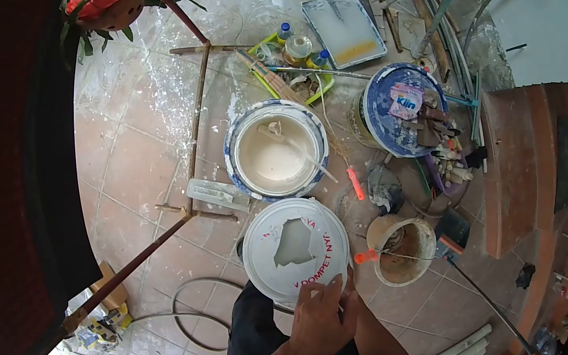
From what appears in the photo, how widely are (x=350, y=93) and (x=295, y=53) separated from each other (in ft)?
1.12

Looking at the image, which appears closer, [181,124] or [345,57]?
[345,57]

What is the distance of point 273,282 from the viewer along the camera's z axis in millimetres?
389

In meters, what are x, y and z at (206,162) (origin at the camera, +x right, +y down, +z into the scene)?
(-0.344, -0.071, 1.077)

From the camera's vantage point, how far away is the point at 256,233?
413mm

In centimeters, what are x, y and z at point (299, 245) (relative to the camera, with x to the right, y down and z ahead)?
(3.2, 13.3, 47.2)

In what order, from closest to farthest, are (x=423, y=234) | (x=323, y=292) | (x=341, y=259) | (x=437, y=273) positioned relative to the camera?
1. (x=323, y=292)
2. (x=341, y=259)
3. (x=423, y=234)
4. (x=437, y=273)

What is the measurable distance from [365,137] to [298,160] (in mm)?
346

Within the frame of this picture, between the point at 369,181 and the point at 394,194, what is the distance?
14.1cm

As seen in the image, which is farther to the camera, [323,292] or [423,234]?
[423,234]

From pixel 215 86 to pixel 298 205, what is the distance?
830 millimetres

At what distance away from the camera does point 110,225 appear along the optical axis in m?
1.09

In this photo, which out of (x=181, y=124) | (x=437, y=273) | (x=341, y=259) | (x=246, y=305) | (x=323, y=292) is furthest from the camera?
(x=437, y=273)

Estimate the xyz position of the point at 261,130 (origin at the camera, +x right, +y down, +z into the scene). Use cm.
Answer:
(-5.7, -12.3, 63.9)

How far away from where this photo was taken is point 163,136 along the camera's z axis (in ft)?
3.41

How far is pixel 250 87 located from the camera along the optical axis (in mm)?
1033

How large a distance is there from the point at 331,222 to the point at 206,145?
2.691ft

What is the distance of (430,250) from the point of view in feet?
2.96

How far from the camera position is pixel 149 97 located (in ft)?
3.34

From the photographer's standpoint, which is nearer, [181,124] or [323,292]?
[323,292]

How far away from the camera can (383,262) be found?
3.478ft

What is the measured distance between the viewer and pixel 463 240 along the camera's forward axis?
110.0 centimetres

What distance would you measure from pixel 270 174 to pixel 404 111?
1.494ft
